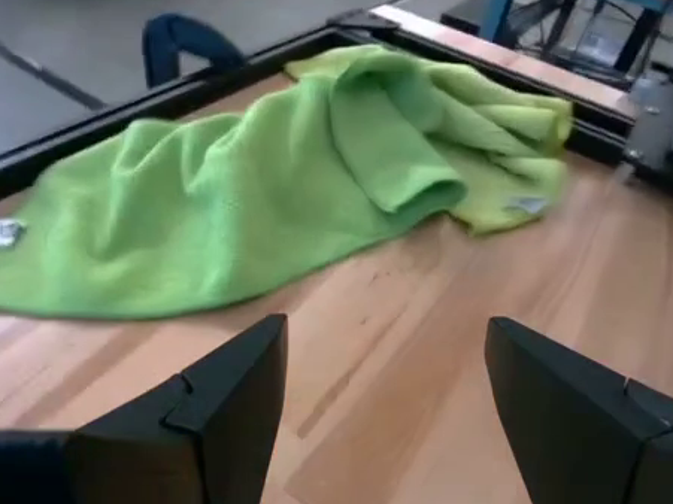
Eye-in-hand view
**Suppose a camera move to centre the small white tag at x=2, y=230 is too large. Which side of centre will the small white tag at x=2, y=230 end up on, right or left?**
Right

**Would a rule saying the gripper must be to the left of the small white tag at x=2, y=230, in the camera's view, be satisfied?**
No

